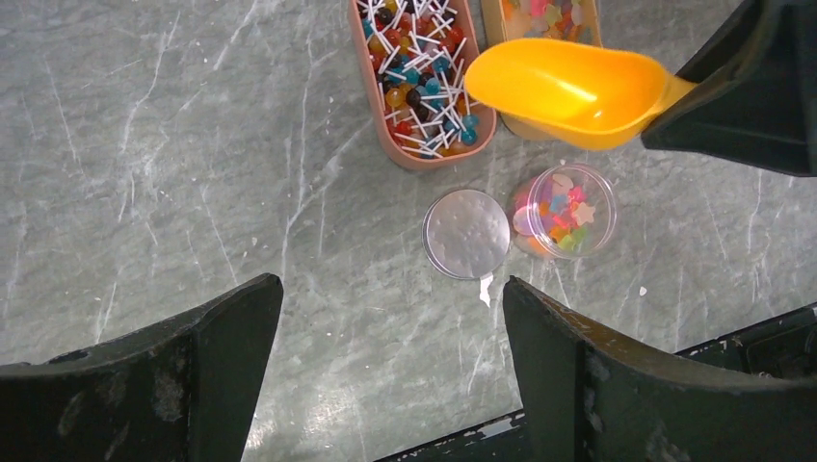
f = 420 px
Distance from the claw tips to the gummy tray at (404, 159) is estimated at 223 mm.
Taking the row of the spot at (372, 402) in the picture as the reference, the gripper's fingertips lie above it.
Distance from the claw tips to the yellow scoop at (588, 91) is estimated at 190 mm.
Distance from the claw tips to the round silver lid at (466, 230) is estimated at 246 mm.
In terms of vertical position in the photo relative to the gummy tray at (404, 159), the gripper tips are further down.
